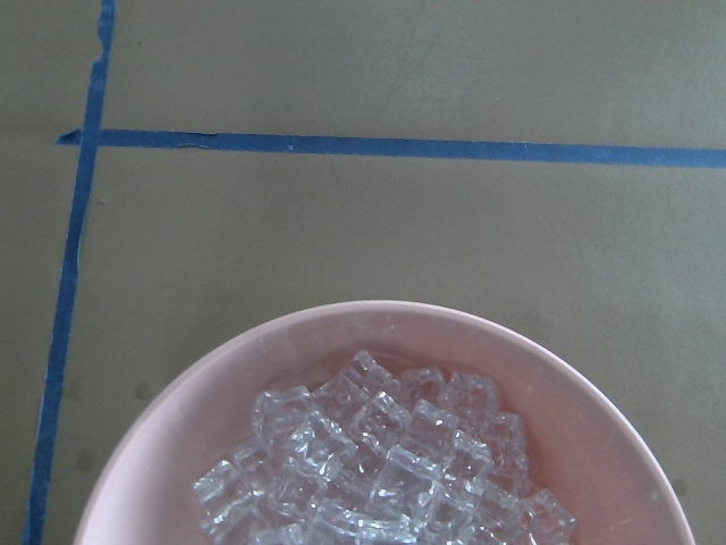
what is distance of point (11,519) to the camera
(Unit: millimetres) 267mm from the camera.
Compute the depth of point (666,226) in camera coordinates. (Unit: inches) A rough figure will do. Maybe 11in.
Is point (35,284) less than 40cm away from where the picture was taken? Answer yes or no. Yes.
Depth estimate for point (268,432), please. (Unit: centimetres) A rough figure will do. Estimated at 23cm.
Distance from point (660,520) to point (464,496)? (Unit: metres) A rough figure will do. About 0.08m apart.
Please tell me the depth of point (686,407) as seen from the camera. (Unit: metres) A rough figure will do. About 0.27m from the camera.
